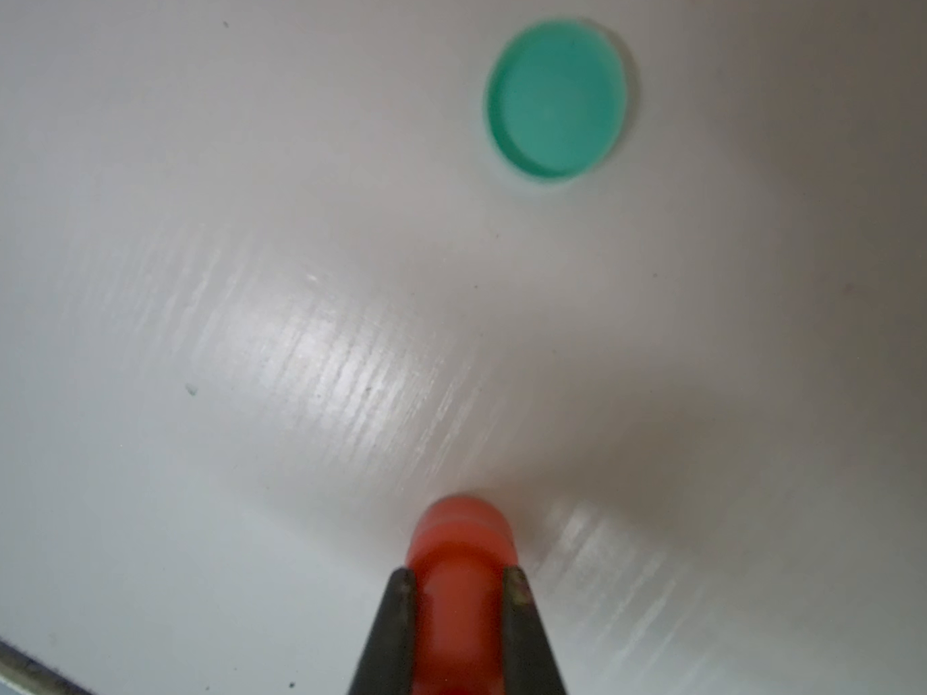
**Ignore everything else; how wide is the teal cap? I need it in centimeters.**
Around 2.8cm

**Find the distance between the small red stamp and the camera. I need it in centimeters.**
Around 7.7cm

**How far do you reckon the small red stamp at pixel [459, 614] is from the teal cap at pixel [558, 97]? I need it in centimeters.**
Around 9.1cm

